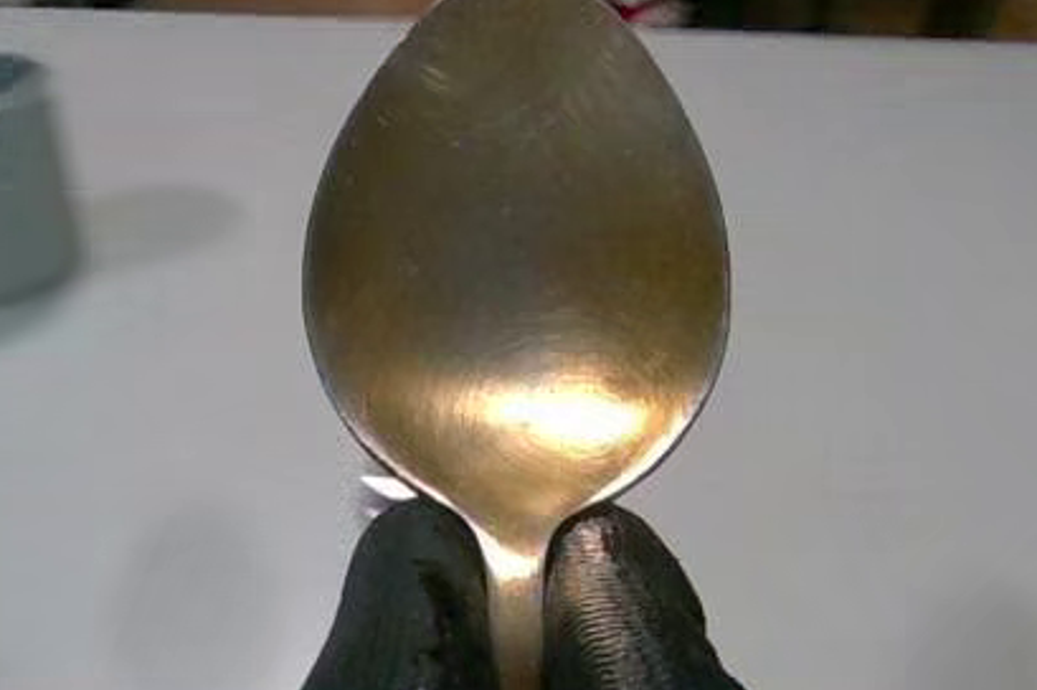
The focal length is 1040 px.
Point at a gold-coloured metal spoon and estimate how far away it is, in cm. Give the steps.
Pixel: (515, 287)
Endpoints: (305, 261), (678, 438)
Size in the image = √((678 − 305)² + (438 − 261)²) = 413 px
Physical size ≈ 4.6 cm
Distance = focal length × physical size ÷ size in the image = 1040 × 4.6 ÷ 413 = 11.6 cm
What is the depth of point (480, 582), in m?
0.089
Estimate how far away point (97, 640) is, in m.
0.258
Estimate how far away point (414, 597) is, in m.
0.078
